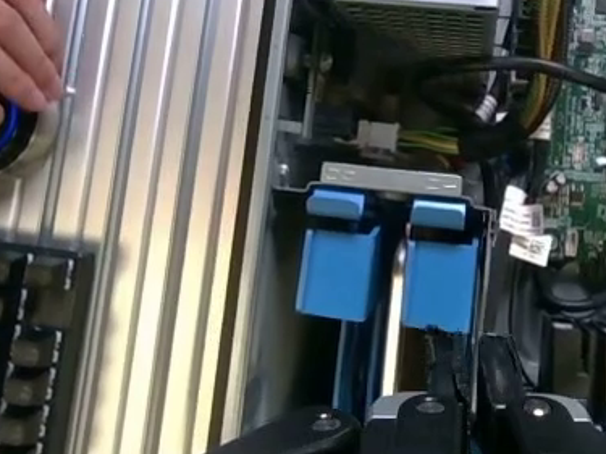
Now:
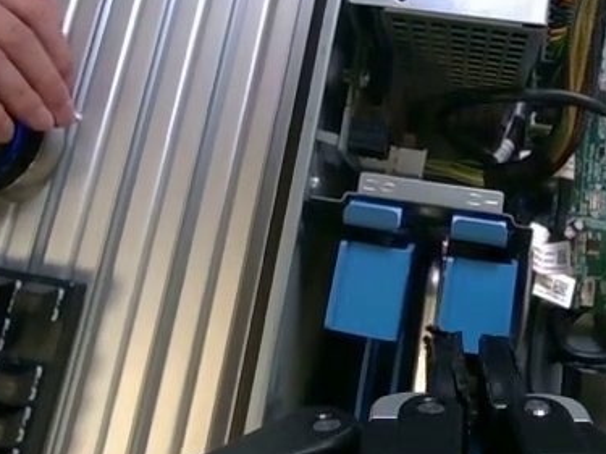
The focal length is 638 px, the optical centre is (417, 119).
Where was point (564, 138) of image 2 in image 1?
[536, 104]
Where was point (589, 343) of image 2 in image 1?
[574, 289]
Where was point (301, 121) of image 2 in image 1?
[258, 117]
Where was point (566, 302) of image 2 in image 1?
[543, 261]
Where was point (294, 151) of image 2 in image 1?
[255, 145]
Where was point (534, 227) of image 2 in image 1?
[509, 190]
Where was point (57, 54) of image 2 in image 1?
[43, 34]
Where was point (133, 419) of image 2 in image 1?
[150, 373]
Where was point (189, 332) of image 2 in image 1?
[195, 292]
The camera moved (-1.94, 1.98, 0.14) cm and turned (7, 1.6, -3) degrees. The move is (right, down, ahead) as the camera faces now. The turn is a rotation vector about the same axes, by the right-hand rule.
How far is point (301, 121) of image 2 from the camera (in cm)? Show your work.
In image 1: (258, 117)
Lens distortion: small
Without the rotation = (258, 117) rotated by (-7, -1.6, 3) degrees = (236, 187)
Disparity in y = 187 - 121 = 66 px
Pixels from centre = 187 - 119 = 68 px
Depth = (focal length * move down - pixels from centre * move ahead) / disparity = (638 * 1.98 - 68 * 0.14) / 66 = (1263.24 - 9.52) / 66 = 1253.72 / 66 = 19.0 cm
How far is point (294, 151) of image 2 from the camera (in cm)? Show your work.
In image 1: (255, 145)
Lens distortion: small
Without the rotation = (255, 145) rotated by (-7, -1.6, 3) degrees = (231, 215)
Disparity in y = 215 - 151 = 64 px
Pixels from centre = 215 - 119 = 96 px
Depth = (focal length * move down - pixels from centre * move ahead) / disparity = (638 * 1.98 - 96 * 0.14) / 64 = (1263.24 - 13.44) / 64 = 1249.8 / 64 = 19.5 cm
